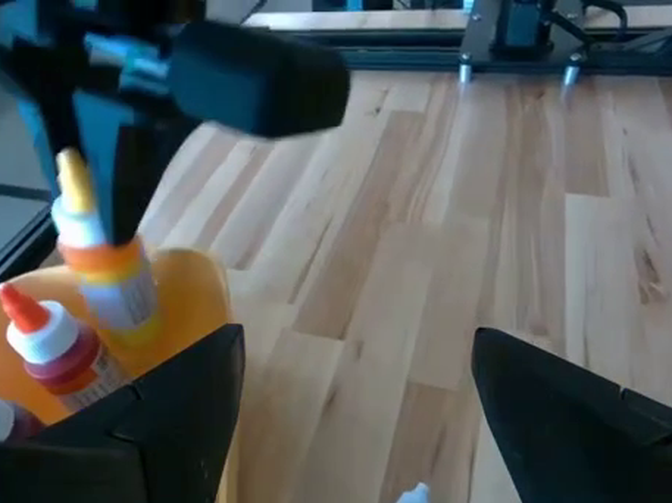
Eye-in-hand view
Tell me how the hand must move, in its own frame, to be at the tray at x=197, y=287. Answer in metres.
left 0.083; down 0.045; forward 0.153

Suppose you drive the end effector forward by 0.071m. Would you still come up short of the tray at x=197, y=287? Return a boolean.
true

